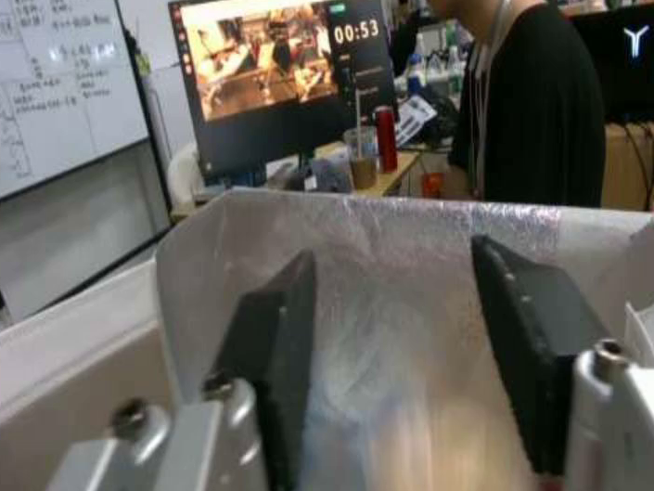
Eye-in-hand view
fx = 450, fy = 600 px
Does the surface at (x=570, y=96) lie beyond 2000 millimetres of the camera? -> No
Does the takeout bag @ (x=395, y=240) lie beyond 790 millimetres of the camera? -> No
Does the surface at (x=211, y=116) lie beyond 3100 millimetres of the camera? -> No
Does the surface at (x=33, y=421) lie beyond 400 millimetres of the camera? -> No
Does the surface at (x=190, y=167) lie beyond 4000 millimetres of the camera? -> No
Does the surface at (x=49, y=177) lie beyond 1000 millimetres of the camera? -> Yes
